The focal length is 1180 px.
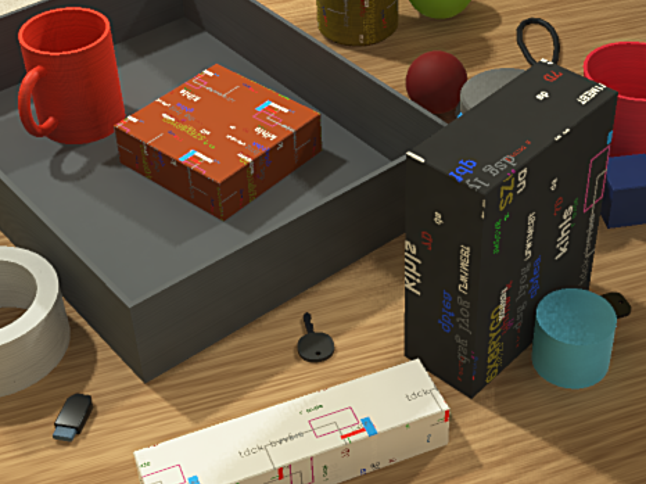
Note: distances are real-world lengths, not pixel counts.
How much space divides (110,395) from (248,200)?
0.22 m

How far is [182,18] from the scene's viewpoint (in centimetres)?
120.1

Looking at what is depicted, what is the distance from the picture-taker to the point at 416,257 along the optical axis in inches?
30.38

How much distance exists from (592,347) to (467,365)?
8.5 centimetres

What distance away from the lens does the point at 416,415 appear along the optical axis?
756 millimetres

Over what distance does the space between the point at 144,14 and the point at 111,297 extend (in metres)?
0.45

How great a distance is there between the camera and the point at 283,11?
1.21 metres

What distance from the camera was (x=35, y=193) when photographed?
996 mm

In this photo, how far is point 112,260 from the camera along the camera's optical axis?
930 mm

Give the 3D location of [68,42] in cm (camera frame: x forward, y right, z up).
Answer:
(106.0, -22.7, 17.9)

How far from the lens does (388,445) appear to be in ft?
2.49

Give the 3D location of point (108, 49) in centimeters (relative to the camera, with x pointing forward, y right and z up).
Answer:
(101.4, -18.3, 16.5)

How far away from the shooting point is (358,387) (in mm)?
776
